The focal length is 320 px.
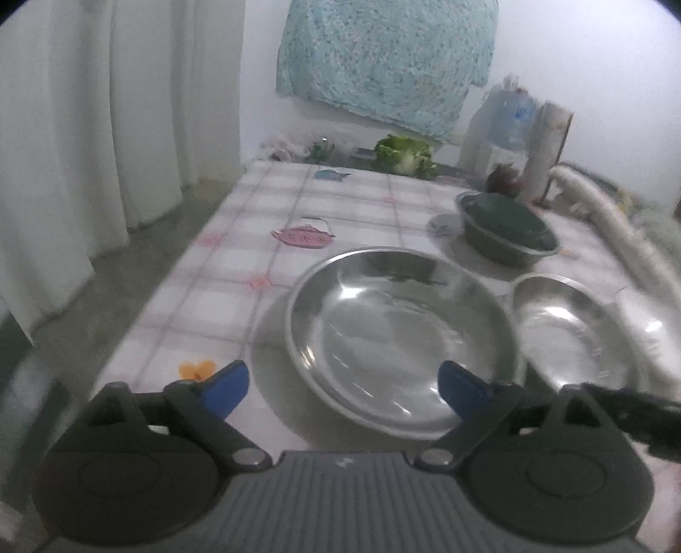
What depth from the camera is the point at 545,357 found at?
0.883 feet

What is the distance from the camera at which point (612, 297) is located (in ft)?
1.232

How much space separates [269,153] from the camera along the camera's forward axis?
70.85 inches

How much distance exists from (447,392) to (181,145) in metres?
1.746

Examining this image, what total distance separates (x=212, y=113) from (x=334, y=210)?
4.748ft

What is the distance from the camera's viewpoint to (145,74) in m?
0.890

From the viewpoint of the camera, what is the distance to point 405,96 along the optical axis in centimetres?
178.5

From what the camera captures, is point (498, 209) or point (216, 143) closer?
point (498, 209)

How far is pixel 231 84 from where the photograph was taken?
4.341ft

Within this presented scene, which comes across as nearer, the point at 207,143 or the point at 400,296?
the point at 400,296

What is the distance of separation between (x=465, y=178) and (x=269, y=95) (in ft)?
5.147

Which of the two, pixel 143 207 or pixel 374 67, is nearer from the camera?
pixel 143 207

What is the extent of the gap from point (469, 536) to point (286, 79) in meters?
2.319

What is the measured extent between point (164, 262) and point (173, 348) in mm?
992

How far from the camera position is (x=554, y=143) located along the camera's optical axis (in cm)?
163.0

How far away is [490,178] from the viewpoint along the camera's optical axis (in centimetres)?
73.4

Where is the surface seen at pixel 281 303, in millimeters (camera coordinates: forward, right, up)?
(289, -56, -13)

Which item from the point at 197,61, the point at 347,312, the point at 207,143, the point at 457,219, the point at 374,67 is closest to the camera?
the point at 347,312

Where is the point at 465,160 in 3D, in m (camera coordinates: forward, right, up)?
(2.006, 0.876, 0.923)

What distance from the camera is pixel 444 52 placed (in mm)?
1539

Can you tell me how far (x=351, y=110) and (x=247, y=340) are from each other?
2.038m

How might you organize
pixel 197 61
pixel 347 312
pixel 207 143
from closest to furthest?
pixel 347 312 → pixel 197 61 → pixel 207 143

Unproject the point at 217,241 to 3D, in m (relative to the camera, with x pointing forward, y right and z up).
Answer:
(0.355, -0.149, 0.057)
